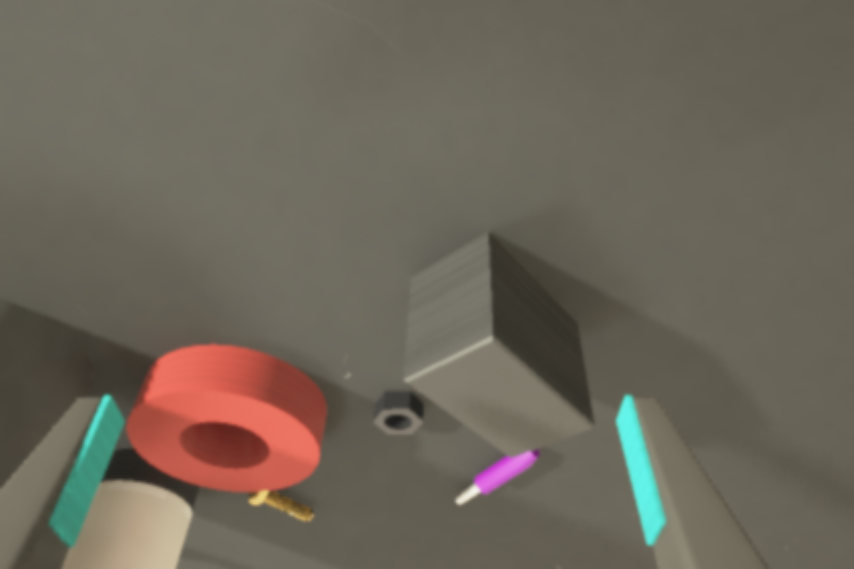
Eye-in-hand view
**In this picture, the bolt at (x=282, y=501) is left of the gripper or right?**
left

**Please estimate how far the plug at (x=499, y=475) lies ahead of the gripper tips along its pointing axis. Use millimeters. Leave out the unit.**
67

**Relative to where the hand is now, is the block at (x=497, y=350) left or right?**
right

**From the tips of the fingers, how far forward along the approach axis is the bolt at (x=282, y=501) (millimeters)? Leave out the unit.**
73

